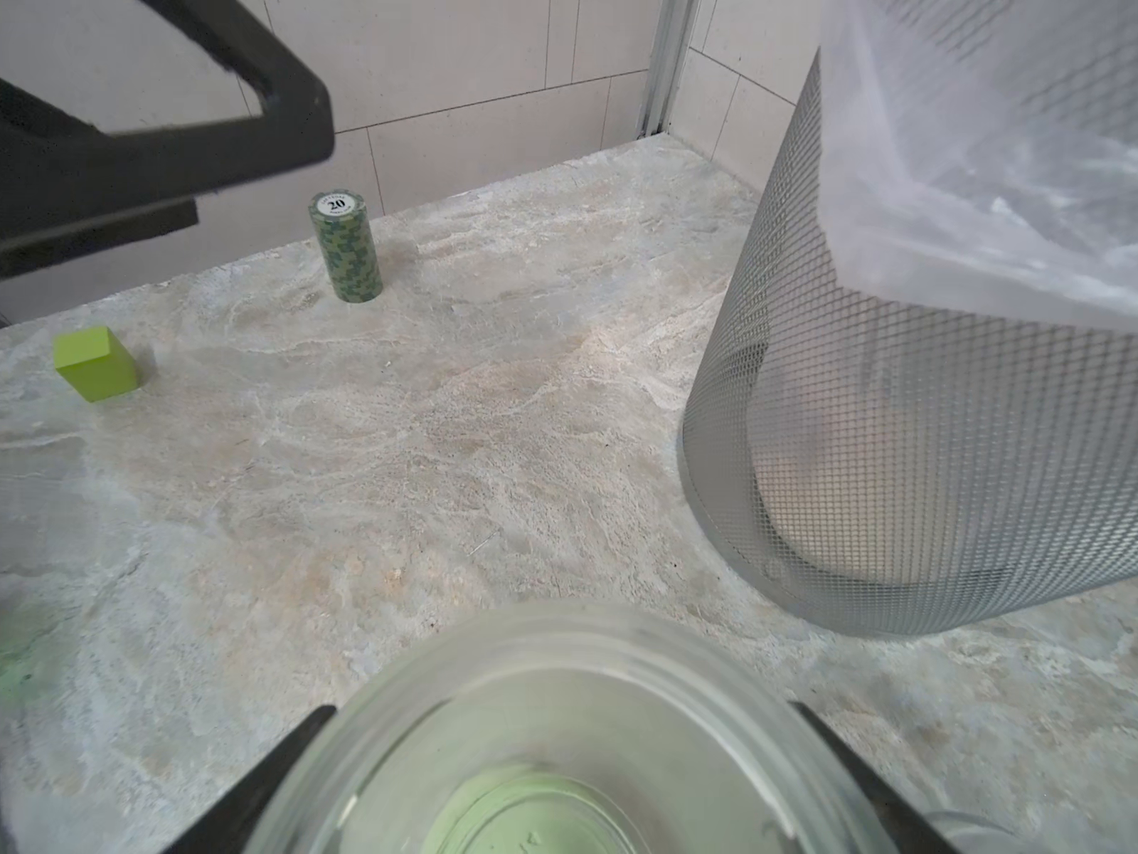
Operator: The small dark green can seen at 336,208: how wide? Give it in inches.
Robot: 1.5
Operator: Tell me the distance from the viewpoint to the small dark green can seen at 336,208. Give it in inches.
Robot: 14.0
